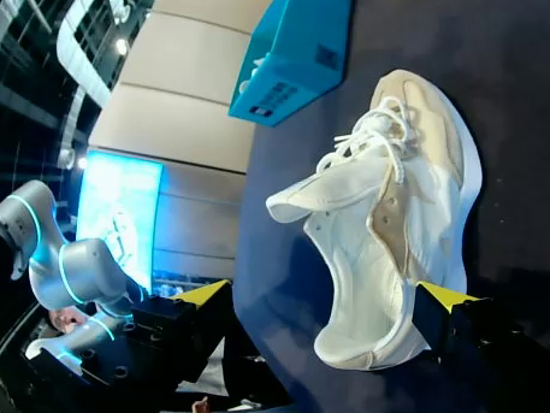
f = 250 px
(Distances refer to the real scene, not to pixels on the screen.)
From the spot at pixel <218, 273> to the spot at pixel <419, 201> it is 219 centimeters.
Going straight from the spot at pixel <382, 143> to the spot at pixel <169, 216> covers 194 centimeters.
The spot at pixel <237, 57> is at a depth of 213 centimeters.
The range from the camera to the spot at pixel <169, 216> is 187 centimeters.
